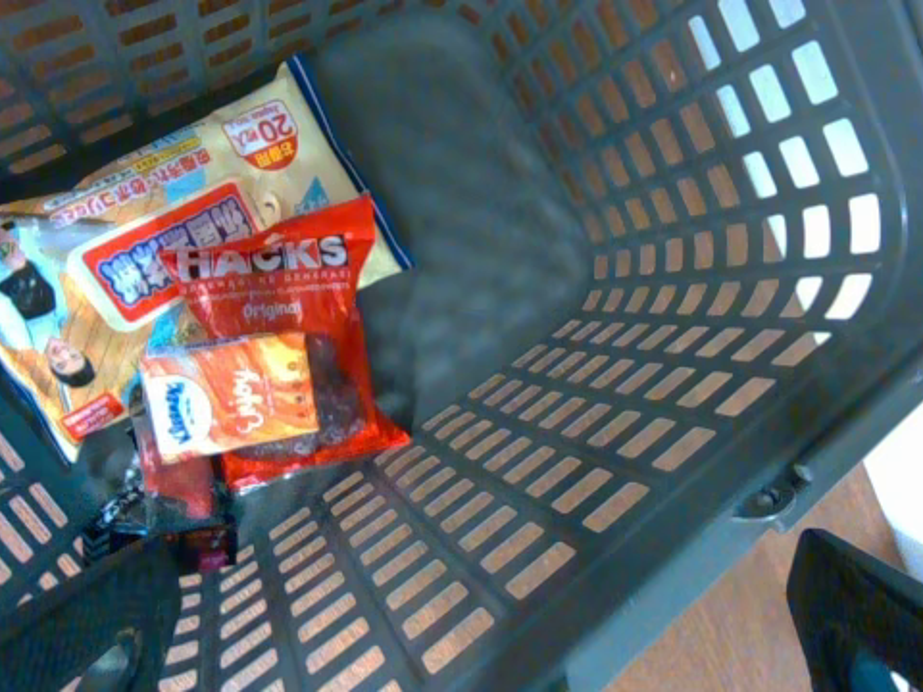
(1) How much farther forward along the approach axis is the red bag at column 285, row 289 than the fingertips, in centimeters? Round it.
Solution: About 24 cm along the axis.
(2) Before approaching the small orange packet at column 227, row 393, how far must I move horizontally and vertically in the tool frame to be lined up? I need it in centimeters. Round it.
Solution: Move 12 cm to the left and 7 cm down.
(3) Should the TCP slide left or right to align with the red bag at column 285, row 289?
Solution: The red bag at column 285, row 289? left.
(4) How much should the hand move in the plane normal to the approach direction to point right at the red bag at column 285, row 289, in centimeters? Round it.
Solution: To center the red bag at column 285, row 289 on the tool axis, the gripper moves 11 cm to the left and 5 cm down.
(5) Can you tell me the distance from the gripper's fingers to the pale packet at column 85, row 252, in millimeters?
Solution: 294 mm from the fingertips.
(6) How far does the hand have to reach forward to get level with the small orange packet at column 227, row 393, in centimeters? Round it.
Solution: Estimated 18 cm.
